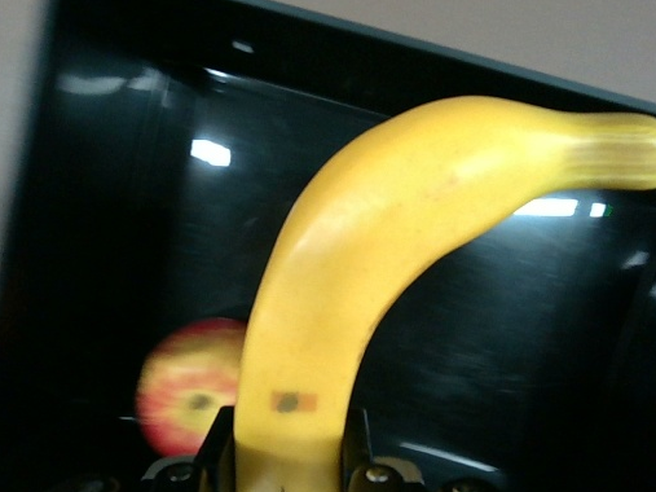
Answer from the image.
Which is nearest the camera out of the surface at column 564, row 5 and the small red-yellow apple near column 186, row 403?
small red-yellow apple near column 186, row 403

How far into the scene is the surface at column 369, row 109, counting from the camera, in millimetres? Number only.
284

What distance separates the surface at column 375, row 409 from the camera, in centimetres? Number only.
29.8

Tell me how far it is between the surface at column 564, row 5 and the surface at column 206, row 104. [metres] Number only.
0.205

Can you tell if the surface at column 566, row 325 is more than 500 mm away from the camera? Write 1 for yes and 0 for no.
0

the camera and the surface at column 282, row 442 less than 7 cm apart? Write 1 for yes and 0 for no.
0

